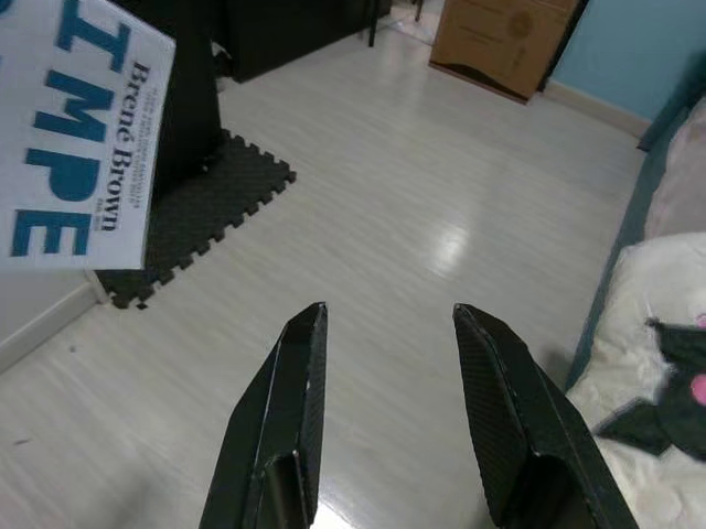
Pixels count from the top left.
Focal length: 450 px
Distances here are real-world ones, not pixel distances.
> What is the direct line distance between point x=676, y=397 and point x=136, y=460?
0.734 meters.
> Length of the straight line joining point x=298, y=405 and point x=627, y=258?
0.689 meters.
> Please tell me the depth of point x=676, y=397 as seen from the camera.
0.435 meters.
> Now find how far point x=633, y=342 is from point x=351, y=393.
0.468 meters.
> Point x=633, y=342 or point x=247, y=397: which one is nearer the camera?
Point x=247, y=397.
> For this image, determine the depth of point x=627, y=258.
0.640 meters.
